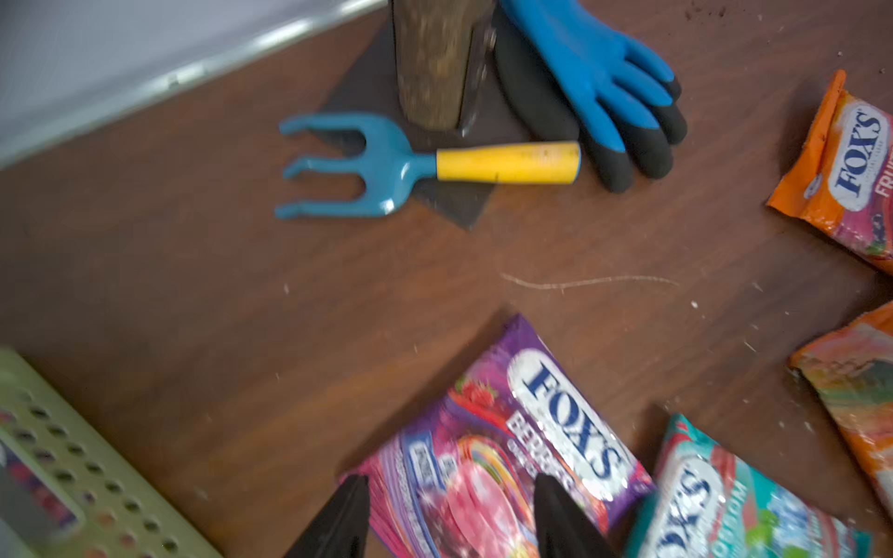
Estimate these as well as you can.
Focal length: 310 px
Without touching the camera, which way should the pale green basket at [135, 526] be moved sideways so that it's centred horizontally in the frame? Right.
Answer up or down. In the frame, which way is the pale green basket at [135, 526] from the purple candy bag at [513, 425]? Down.
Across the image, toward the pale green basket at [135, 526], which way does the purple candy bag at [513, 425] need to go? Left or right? Left.
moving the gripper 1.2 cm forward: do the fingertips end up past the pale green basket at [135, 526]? Nope.
